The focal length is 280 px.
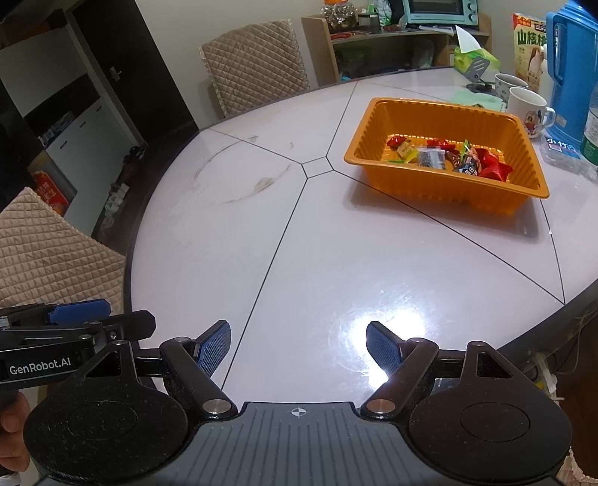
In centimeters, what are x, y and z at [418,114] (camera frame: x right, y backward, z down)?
(20.6, -40.6, -25.0)

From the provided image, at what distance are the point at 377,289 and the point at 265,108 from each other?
584mm

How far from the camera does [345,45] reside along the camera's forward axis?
1176 mm

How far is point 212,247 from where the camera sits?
401mm

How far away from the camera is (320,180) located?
1.399 ft

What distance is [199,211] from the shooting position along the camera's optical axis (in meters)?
0.46

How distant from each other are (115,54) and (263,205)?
122.48 inches

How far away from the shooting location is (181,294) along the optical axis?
14.37 inches

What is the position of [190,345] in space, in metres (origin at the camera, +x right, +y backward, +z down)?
(-0.039, -0.092, 0.031)

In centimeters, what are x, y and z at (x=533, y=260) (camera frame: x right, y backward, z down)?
(29.0, -25.6, 0.3)

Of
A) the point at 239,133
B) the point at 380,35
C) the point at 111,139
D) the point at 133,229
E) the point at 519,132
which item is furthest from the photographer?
the point at 111,139

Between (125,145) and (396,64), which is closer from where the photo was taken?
(396,64)

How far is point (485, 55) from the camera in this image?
470 mm

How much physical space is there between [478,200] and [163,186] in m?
0.60

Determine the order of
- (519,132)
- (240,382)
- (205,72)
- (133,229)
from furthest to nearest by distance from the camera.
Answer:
(205,72) > (133,229) > (519,132) > (240,382)

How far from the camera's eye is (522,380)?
5.4 centimetres

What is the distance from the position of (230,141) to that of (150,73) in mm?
2655

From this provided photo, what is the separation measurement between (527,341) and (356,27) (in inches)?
51.50

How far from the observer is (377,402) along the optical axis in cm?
5.8

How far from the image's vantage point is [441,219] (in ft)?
1.07

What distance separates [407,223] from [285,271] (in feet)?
0.55

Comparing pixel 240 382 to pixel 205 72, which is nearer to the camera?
pixel 240 382

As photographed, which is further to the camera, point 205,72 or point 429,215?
point 205,72
